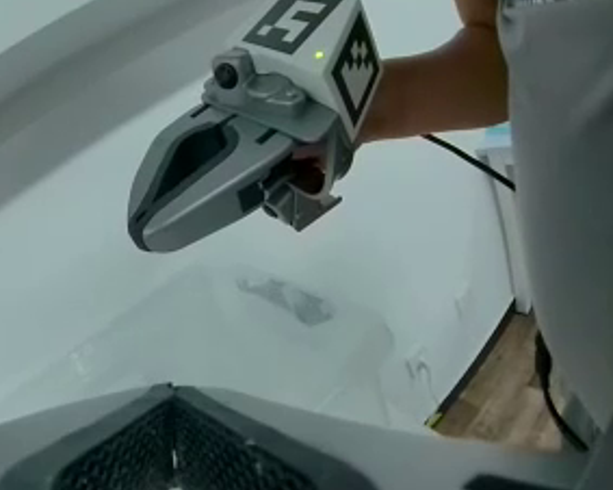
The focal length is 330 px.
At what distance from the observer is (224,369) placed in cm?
61.4

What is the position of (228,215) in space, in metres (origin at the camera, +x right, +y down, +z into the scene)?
(-0.043, -0.016, 0.182)

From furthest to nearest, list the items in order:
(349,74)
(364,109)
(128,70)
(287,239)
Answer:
1. (287,239)
2. (128,70)
3. (364,109)
4. (349,74)

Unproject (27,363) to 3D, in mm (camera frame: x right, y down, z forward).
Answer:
(-447, 219, 400)

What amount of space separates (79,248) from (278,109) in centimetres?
42.9

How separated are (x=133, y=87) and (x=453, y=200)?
2.856ft

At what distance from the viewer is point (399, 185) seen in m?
0.81

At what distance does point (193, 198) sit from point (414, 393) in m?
1.02

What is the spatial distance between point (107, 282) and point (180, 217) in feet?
1.33

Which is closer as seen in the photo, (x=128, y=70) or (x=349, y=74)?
(x=349, y=74)

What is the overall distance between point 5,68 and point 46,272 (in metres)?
0.32

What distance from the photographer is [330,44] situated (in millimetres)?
166

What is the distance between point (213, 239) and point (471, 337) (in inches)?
38.54

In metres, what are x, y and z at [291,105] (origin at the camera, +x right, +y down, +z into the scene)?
(-0.005, -0.079, 0.181)

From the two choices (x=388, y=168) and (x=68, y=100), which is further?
(x=388, y=168)

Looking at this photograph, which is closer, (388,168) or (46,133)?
(46,133)

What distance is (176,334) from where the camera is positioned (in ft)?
1.80

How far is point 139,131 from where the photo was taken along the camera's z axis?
0.46m

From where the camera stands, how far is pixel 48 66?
0.35 metres

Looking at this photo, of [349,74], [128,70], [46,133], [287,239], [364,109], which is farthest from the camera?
[287,239]

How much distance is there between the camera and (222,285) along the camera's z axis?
1.924 feet

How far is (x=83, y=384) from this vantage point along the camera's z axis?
462 mm

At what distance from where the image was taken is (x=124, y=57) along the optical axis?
0.43 m
